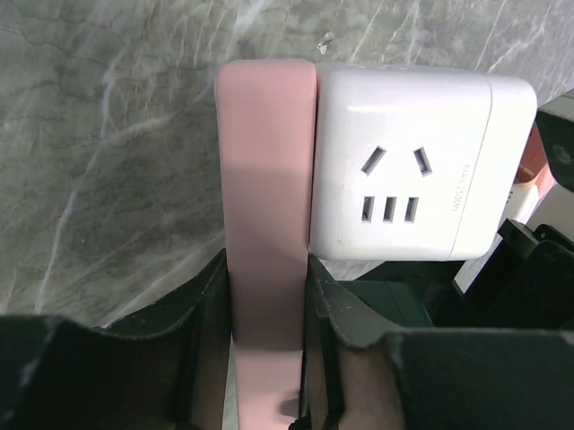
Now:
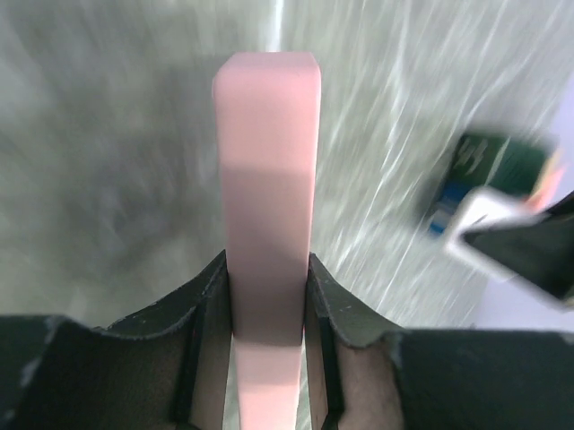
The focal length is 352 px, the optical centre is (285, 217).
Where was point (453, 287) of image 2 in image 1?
hidden
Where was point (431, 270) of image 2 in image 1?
hidden
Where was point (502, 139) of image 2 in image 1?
hidden
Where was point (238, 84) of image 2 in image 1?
moved
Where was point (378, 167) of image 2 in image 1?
hidden
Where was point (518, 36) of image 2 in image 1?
out of view
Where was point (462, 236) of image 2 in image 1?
hidden
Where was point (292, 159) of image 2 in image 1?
moved
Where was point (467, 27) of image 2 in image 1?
out of view
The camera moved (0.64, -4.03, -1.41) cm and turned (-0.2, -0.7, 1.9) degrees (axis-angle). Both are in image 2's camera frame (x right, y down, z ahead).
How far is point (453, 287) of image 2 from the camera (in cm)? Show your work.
In image 1: hidden, so can't triangulate
Estimated depth ≈ 53.8 cm
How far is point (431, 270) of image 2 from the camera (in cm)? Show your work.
In image 1: hidden, so can't triangulate
Estimated depth ≈ 44.0 cm
